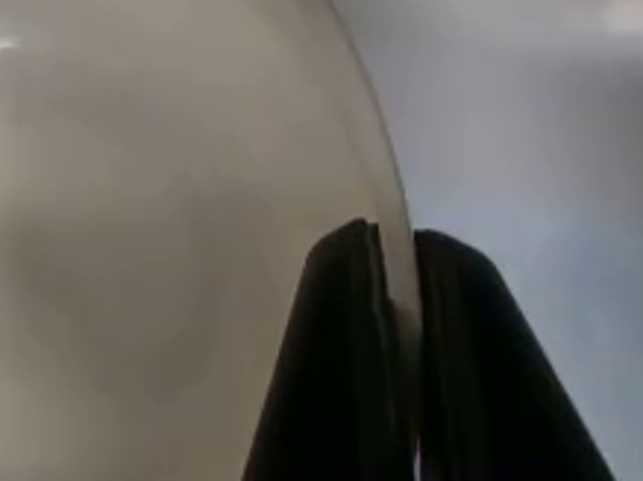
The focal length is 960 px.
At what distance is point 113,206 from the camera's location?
0.171 meters

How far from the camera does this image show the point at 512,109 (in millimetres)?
538

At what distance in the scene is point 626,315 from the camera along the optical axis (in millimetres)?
642

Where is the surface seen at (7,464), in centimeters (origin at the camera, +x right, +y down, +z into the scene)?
(-5.8, 4.1, 17.5)

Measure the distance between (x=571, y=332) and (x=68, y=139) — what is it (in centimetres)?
52.6

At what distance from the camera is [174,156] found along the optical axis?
6.53 inches

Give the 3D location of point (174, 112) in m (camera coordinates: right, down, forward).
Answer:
(-0.025, -0.021, 0.164)

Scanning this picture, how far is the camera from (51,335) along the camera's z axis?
0.175 metres

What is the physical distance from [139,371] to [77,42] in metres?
0.059

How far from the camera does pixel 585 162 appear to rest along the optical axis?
533 mm

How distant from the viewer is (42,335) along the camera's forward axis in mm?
176

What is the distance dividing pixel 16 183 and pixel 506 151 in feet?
1.296

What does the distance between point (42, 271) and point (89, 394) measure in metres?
0.024

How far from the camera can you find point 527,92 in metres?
0.536

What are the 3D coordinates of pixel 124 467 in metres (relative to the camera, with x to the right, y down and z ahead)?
(-0.035, 0.041, 0.172)

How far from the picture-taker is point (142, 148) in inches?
6.61
